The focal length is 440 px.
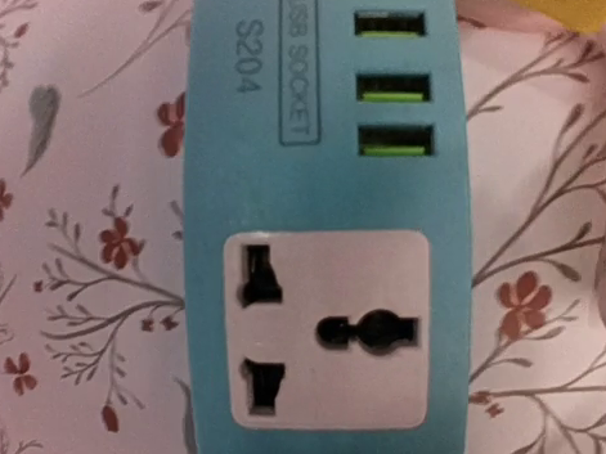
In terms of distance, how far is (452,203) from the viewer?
6.7 cm

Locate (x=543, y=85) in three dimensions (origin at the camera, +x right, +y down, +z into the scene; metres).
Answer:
(0.060, -0.037, 0.095)

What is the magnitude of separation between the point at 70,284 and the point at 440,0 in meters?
0.114

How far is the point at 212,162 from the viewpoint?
0.234ft

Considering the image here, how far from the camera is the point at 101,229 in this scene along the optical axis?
11.0 centimetres

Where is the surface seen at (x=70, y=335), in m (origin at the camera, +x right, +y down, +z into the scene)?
(-0.067, 0.030, 0.111)

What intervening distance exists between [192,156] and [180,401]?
2.68 inches

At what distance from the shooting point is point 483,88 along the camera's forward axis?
0.319ft

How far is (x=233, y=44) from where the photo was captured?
0.072 metres

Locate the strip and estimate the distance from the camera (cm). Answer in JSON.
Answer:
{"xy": [328, 273], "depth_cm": 6.8}

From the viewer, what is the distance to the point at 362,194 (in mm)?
68

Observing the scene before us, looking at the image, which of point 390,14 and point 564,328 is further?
point 564,328

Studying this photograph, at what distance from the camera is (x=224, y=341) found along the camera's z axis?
0.070 metres

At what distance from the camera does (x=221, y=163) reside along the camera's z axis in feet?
0.233

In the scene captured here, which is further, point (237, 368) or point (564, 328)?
point (564, 328)

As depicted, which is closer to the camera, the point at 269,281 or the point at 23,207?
the point at 269,281

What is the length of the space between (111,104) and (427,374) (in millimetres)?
104
